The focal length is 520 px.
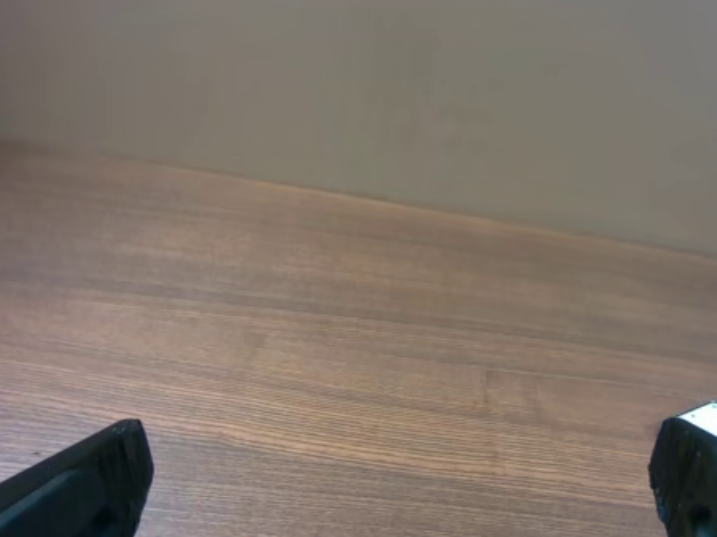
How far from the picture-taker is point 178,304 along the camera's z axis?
0.41 meters

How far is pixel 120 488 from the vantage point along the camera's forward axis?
0.09 metres

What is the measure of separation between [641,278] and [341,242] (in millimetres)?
328

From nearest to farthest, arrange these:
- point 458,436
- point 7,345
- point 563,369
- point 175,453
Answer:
point 175,453, point 458,436, point 7,345, point 563,369

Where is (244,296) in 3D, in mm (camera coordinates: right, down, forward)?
(-91, 22, 428)

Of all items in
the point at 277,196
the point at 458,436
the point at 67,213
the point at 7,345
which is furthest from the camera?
the point at 277,196

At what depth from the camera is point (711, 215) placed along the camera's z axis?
1.939ft

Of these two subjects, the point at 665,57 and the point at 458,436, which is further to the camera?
the point at 665,57

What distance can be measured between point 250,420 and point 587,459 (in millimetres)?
212

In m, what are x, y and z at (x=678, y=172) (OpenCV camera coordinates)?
(0.375, -0.113, 0.570)

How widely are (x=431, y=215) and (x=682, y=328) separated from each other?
291 millimetres

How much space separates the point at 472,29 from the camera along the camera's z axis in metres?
0.53

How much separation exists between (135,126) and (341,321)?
383 millimetres

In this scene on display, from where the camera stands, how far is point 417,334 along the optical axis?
1.345 feet

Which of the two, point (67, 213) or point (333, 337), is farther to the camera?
point (67, 213)

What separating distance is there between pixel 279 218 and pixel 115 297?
0.19m

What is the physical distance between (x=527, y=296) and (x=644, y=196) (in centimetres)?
24.3

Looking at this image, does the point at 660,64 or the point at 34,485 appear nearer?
the point at 34,485

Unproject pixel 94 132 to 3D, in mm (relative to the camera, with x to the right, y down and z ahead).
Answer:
(-309, -160, 633)

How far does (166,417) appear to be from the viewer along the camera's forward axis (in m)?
0.32

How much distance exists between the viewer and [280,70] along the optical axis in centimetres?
57.0

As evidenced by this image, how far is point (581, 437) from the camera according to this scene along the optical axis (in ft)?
1.09

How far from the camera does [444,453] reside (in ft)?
1.02
